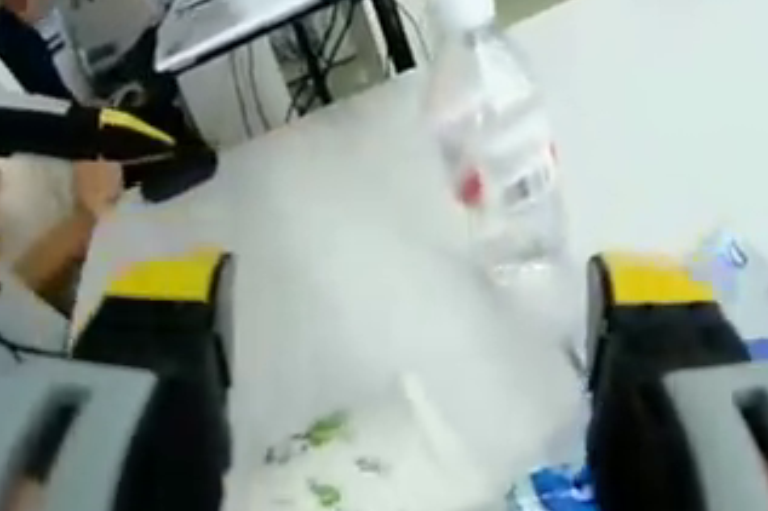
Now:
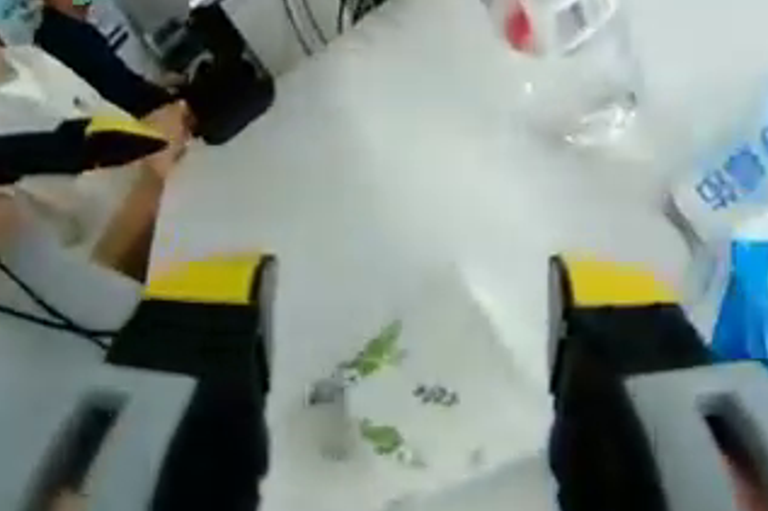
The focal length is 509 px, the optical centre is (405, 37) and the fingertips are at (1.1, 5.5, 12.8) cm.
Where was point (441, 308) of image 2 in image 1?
[379, 401]
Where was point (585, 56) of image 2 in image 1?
[522, 218]
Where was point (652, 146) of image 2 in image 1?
[565, 300]
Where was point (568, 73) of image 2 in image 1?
[504, 230]
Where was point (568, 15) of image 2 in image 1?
[515, 188]
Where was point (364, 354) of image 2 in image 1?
[313, 430]
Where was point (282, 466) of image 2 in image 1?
[239, 504]
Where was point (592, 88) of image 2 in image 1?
[522, 244]
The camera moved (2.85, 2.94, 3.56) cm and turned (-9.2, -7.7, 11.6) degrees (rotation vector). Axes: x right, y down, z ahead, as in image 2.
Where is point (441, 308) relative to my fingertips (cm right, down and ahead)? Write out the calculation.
In image 1: (379, 401)
Lens distortion: too large to triangulate
Depth ≈ 13.1 cm
Right of the camera ≈ 1.0 cm
Down from the camera ≈ 7.8 cm
From the fingertips = (right, down, depth) − fingertips = (1.0, 7.8, 13.1) − (1.1, 5.5, 12.8) = (-0.1, 2.3, 0.3) cm
Is that point where the fingertips would close? no
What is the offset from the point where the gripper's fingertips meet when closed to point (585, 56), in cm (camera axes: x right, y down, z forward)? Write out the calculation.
In image 1: (522, 218)
Lens distortion: too large to triangulate
Depth ≈ 20.9 cm
Right of the camera ≈ 7.7 cm
Down from the camera ≈ 0.8 cm
From the fingertips = (right, down, depth) − fingertips = (7.7, 0.8, 20.9) − (1.1, 5.5, 12.8) = (6.6, -4.7, 8.1) cm
Is that point where the fingertips would close? no
